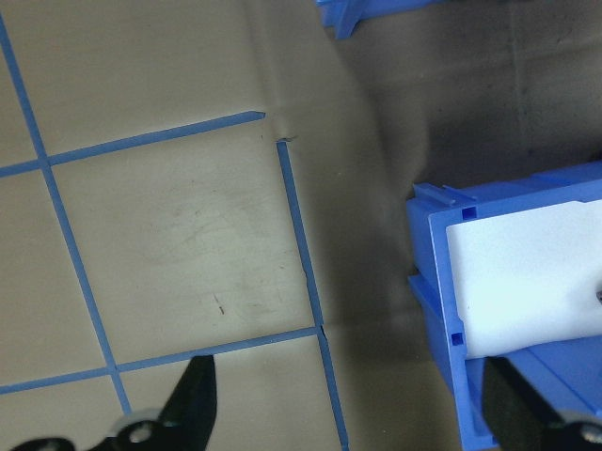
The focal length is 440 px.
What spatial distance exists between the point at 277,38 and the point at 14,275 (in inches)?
14.71

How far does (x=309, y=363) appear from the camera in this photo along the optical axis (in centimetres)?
48.8

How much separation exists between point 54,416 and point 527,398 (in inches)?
21.87

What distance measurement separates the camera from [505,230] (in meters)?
0.42

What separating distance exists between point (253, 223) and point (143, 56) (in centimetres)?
19.4

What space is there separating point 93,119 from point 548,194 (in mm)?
412

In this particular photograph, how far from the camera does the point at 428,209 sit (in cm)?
37.2

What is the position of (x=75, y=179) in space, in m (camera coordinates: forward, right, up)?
(0.447, -0.236, 0.047)

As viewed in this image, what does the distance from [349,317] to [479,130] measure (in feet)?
0.77

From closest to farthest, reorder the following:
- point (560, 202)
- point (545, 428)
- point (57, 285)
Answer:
1. point (545, 428)
2. point (560, 202)
3. point (57, 285)

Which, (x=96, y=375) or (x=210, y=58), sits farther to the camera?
(x=96, y=375)

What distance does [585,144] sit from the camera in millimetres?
433

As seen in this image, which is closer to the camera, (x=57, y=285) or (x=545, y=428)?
(x=545, y=428)

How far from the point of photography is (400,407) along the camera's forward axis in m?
0.50

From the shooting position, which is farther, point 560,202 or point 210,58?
point 210,58

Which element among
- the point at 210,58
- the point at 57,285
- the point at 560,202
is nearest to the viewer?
the point at 560,202

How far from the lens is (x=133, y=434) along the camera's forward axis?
0.324 feet

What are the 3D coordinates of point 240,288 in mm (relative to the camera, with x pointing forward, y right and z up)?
(470, -70, -68)

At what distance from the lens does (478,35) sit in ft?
1.36

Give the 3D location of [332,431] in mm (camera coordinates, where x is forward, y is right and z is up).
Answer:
(506, 32, -240)

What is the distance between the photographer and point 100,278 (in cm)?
46.9

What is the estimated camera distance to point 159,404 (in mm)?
501

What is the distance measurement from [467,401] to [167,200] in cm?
33.4
